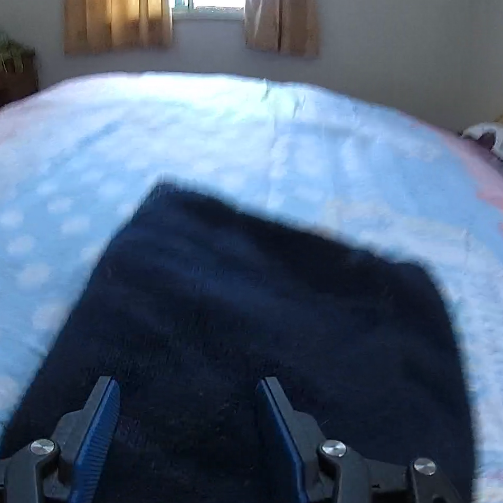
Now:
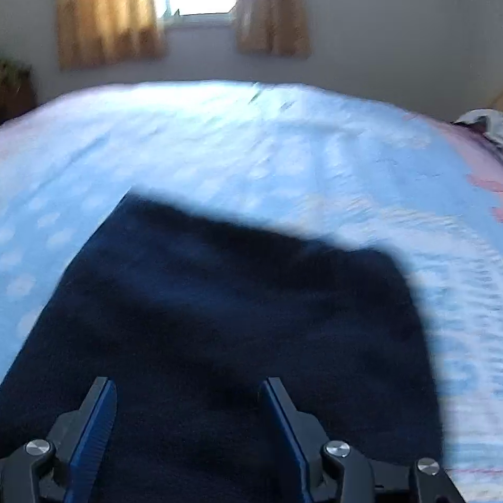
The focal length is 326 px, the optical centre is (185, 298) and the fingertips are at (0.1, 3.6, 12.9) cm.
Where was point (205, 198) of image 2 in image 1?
[235, 193]
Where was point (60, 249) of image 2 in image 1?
[79, 237]
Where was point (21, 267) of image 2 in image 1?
[35, 254]
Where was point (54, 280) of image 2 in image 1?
[82, 269]
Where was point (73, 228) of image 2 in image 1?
[89, 215]
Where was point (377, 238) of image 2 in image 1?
[398, 247]
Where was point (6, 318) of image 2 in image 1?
[20, 308]
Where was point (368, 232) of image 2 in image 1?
[389, 240]
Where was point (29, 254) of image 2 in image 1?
[44, 240]
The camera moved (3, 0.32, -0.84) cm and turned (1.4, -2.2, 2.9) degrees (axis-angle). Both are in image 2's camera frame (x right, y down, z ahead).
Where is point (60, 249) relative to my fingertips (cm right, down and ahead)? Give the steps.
In image 1: (79, 237)
Lens distortion: too large to triangulate
Depth by eye ≈ 30.3 cm
Right of the camera ≈ -12.3 cm
Down from the camera ≈ -4.8 cm
Offset = (right, down, depth) - fingertips = (-12.3, -4.8, 30.3) - (0.1, 3.6, 12.9) = (-12.4, -8.4, 17.4) cm
Would the fingertips close on that exact spot? no
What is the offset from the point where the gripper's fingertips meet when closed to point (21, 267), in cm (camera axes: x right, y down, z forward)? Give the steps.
In image 1: (35, 254)
Lens distortion: too large to triangulate
Depth by eye ≈ 28.9 cm
Right of the camera ≈ -16.1 cm
Down from the camera ≈ -3.0 cm
Offset = (right, down, depth) - fingertips = (-16.1, -3.0, 28.9) - (0.1, 3.6, 12.9) = (-16.2, -6.6, 16.0) cm
Would the fingertips close on that exact spot? no
